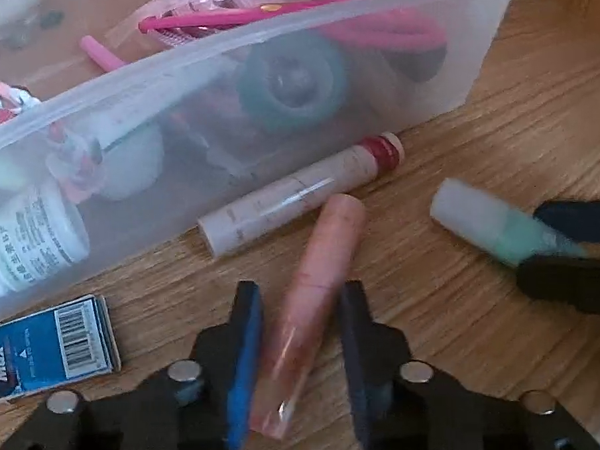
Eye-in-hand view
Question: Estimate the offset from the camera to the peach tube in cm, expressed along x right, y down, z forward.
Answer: (0.3, 3.3, 11.9)

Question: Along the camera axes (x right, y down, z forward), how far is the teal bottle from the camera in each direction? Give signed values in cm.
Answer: (6.8, 1.2, 13.1)

